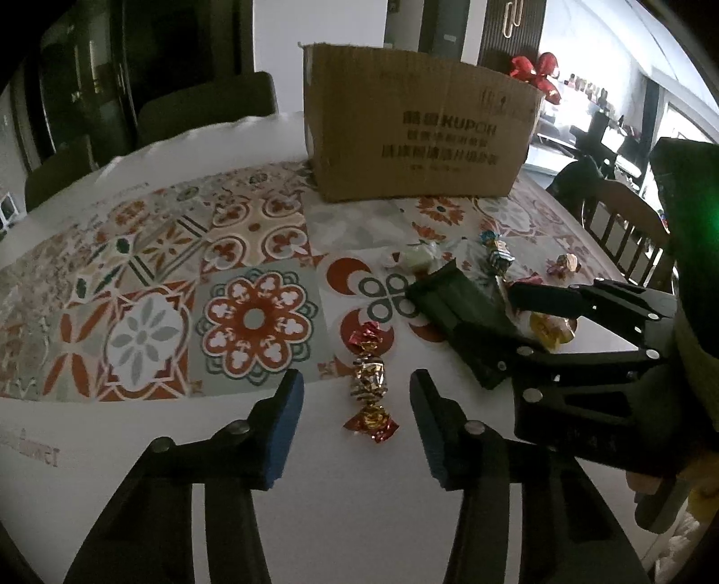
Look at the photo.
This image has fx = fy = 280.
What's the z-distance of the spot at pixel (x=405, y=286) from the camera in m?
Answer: ~0.19 m.
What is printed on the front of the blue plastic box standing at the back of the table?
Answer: The box is brown cardboard; it bears printed text including Latin letters.
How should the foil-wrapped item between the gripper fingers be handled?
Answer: It should be grasped gently around its middle so that the twisted wrapper ends are not torn.
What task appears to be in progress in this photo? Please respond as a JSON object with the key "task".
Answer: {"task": "picking up wrapped items from a table with grippers"}
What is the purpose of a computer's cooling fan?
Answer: It moves air across the components to carry away heat and prevent overheating.
